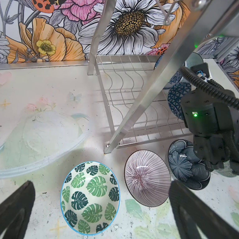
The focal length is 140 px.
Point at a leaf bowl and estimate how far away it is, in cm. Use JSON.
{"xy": [90, 197], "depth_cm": 32.1}
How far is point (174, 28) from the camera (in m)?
0.54
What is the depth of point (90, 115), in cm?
42.9
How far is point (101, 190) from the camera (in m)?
0.33
